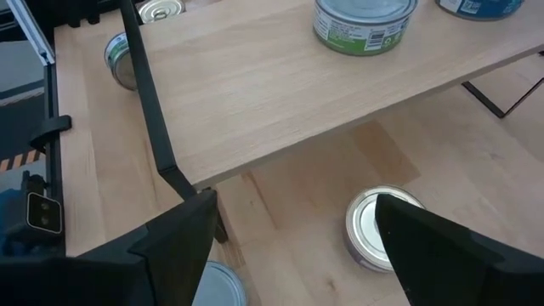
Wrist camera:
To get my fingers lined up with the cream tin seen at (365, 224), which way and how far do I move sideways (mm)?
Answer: Right 82 mm.
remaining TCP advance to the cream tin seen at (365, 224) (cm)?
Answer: 13.6 cm.
